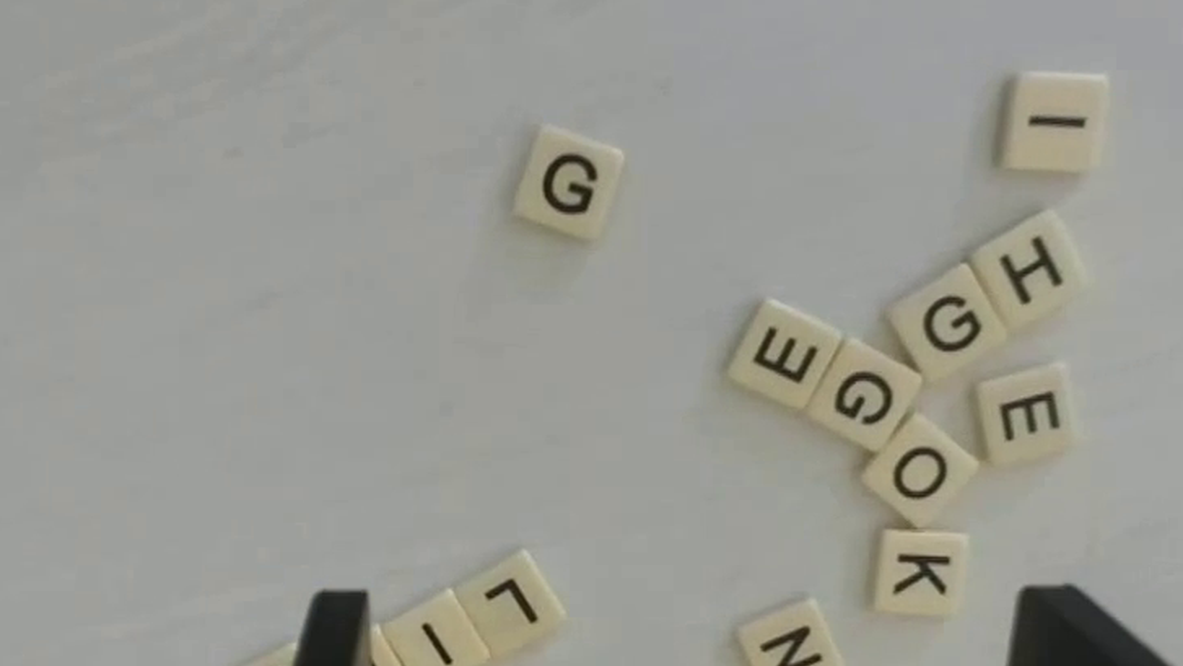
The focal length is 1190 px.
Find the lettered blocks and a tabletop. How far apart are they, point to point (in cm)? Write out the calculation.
Lettered blocks: at (864, 396), depth ≈ 24.8 cm
Tabletop: at (75, 297), depth ≈ 25.3 cm
Offset across the image ≈ 16.7 cm
Depth offset = 25.3 - 24.8 = 0.5 cm
Total distance = √(offset across the image² + depth offset²) = √(16.7² + 0.5²) = 16.7 cm
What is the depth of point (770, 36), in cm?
23.5
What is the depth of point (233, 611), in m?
0.27
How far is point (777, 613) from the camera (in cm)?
26.2
